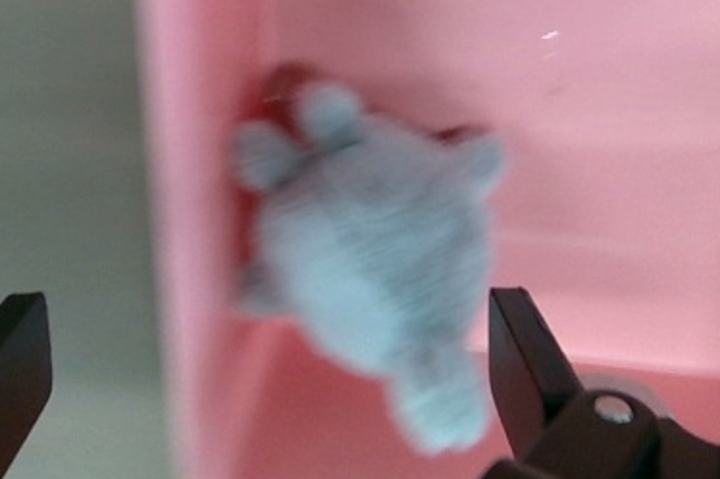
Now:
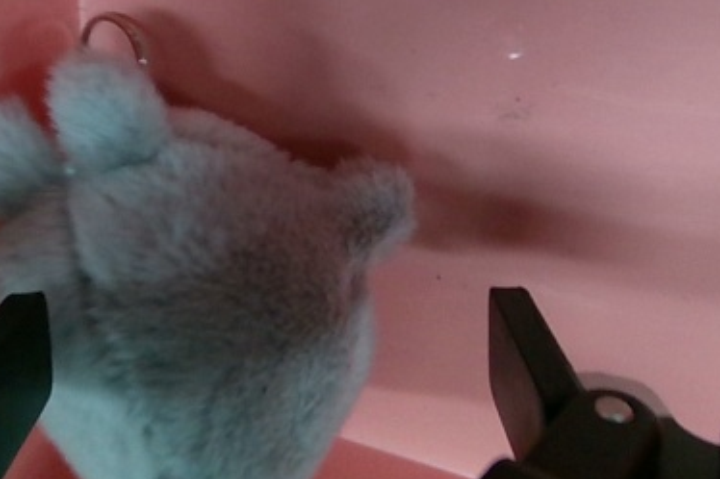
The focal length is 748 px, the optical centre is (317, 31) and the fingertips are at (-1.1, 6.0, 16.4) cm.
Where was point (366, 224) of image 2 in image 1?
[478, 170]
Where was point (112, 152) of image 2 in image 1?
[337, 139]
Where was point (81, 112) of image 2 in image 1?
[317, 116]
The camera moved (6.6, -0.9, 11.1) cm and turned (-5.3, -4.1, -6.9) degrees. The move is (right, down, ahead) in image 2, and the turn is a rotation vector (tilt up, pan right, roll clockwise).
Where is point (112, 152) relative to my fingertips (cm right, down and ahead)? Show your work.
In image 1: (337, 139)
Lens distortion: small
Without the rotation = (337, 139) rotated by (5.3, 4.1, 6.9) degrees = (381, 74)
Parallax in x = 381 − 112 = 269 px
Pixels from centre = 381 − 317 = 64 px
Depth = (focal length × move right − pixels from centre × move ahead) ÷ parallax = (748 × 6.6 − 64 × 11.1) ÷ 269 = (4936.8 − 710.4) ÷ 269 = 4226.4 ÷ 269 = 15.7 cm
Right of the camera = (x − centre x) × depth ÷ focal length = (112 − 317) × 15.7 ÷ 748 = -4.3 cm
Down from the camera = (y − centre y) × depth ÷ focal length = (152 − 31) × 15.7 ÷ 748 = 2.5 cm
Offset = (right, down, depth) − fingertips = (-4.3, 2.5, 15.7) − (-1.1, 6.0, 16.4) = (-3.2, -3.5, -0.7) cm
Would the fingertips close on that exact spot? no
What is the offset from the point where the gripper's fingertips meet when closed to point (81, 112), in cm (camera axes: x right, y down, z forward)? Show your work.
In image 1: (317, 116)
Lens distortion: small
Without the rotation = (317, 116) rotated by (5.3, 4.1, 6.9) degrees = (364, 49)
Parallax in x = 364 − 81 = 283 px
Pixels from centre = 364 − 317 = 47 px
Depth = (focal length × move right − pixels from centre × move ahead) ÷ parallax = (748 × 6.6 − 47 × 11.1) ÷ 283 = (4936.8 − 521.7) ÷ 283 = 4415.1 ÷ 283 = 15.6 cm
Right of the camera = (x − centre x) × depth ÷ focal length = (81 − 317) × 15.6 ÷ 748 = -4.9 cm
Down from the camera = (y − centre y) × depth ÷ focal length = (112 − 31) × 15.6 ÷ 748 = 1.7 cm
Offset = (right, down, depth) − fingertips = (-4.9, 1.7, 15.6) − (-1.1, 6.0, 16.4) = (-3.8, -4.3, -0.8) cm
Would the fingertips close on that exact spot? no
